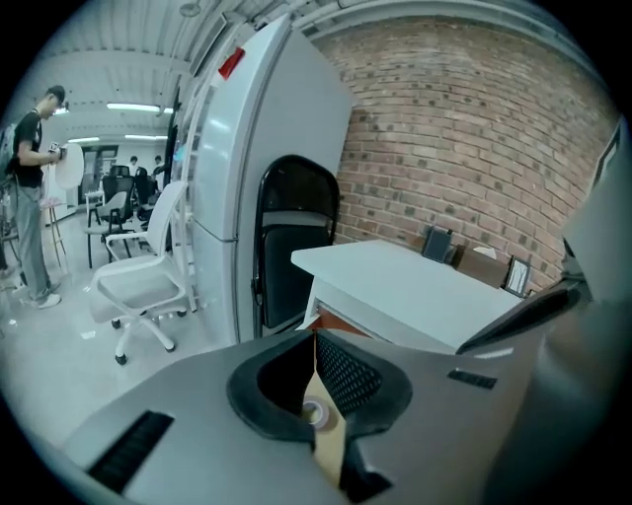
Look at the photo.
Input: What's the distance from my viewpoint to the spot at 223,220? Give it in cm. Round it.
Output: 37cm
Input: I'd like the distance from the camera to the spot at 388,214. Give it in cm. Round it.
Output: 65cm
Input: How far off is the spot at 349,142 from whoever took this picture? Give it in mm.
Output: 690mm
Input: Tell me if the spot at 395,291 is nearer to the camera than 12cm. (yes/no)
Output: No
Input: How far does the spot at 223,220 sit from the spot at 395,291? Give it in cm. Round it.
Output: 44cm
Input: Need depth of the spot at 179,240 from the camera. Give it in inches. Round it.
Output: 29in
